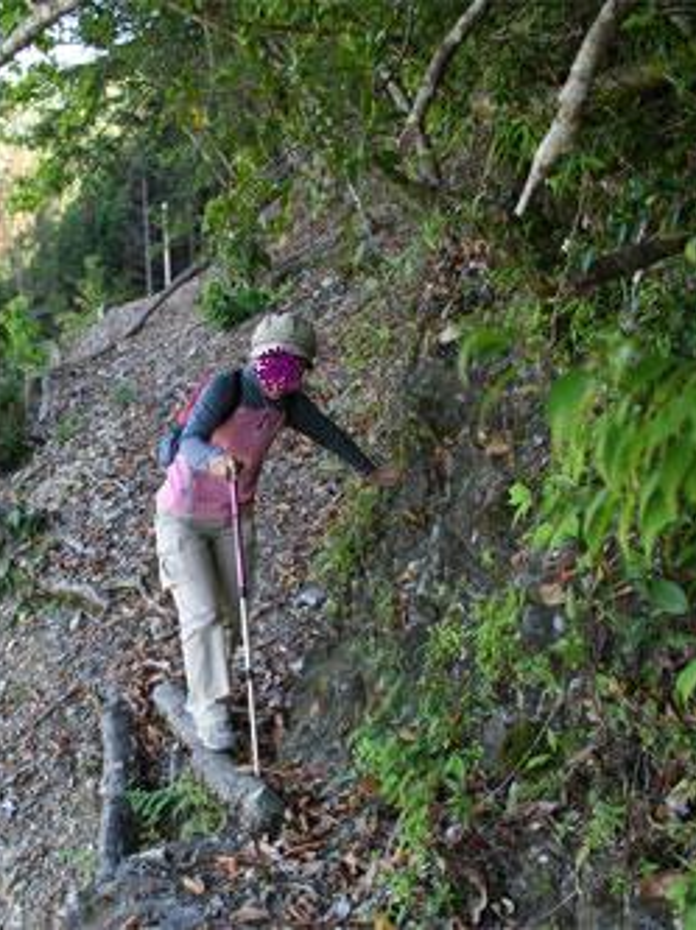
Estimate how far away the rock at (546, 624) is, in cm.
467.6
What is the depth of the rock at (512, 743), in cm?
462.5
